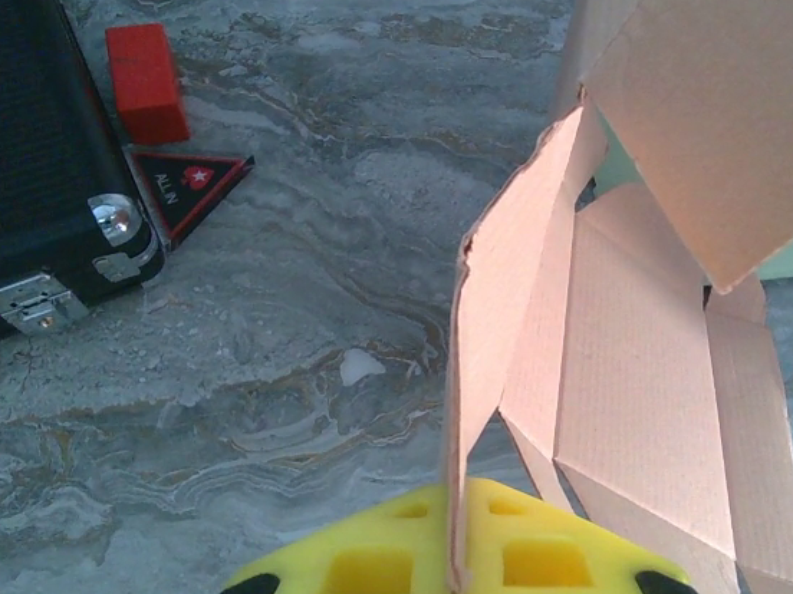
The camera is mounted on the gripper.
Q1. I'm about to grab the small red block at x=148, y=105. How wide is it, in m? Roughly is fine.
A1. 0.03

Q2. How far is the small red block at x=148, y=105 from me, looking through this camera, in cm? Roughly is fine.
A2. 29

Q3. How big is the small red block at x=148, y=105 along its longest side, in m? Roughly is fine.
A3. 0.07

